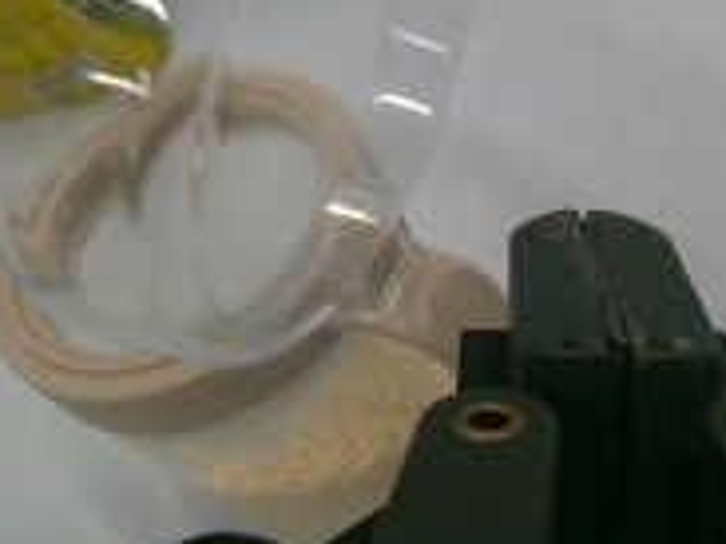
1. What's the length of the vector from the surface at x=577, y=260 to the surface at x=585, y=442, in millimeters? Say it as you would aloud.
twenty-five millimetres
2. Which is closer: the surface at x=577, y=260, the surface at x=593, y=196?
the surface at x=577, y=260
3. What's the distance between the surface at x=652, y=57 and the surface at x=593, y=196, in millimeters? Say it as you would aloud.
sixty millimetres
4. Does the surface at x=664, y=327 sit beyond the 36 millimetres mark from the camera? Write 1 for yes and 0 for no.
1
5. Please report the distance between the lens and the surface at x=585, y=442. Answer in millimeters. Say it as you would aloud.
eighty millimetres
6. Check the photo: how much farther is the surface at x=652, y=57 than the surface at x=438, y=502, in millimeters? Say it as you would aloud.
two hundred twelve millimetres
